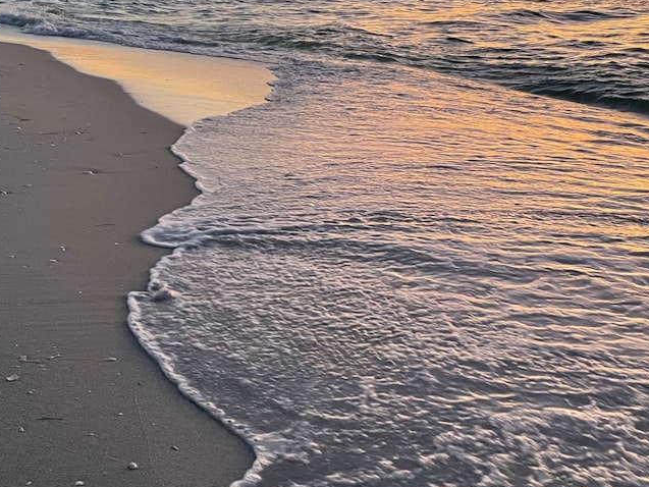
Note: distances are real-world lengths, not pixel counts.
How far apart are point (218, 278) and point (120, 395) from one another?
1.11 m

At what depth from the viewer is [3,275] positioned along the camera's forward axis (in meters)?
3.68

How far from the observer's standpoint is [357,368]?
9.54 feet

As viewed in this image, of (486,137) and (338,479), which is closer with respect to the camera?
(338,479)

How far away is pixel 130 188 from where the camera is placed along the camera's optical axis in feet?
16.8

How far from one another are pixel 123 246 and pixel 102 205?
2.32 ft

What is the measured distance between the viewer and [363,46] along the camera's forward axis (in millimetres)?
14929

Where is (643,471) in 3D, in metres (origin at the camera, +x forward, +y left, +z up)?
(2.27, -1.00, -0.72)

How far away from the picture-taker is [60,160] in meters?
5.62

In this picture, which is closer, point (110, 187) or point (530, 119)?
point (110, 187)

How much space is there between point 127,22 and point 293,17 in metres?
4.64

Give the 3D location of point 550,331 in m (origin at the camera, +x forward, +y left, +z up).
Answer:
(3.16, -0.99, -0.39)

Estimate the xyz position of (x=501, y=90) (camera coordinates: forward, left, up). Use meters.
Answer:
(10.60, -2.62, 2.26)

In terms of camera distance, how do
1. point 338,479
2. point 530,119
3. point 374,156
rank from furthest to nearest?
1. point 530,119
2. point 374,156
3. point 338,479

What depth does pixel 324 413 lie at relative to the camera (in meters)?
2.63

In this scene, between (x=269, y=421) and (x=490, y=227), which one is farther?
(x=490, y=227)

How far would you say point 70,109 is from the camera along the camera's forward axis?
7.41m

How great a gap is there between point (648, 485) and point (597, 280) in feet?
5.28

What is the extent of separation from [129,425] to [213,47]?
525 inches

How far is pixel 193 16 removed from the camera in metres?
21.5

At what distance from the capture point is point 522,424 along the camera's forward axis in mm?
2522

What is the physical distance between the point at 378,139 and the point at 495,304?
368 centimetres

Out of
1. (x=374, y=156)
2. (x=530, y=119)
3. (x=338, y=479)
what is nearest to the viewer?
(x=338, y=479)
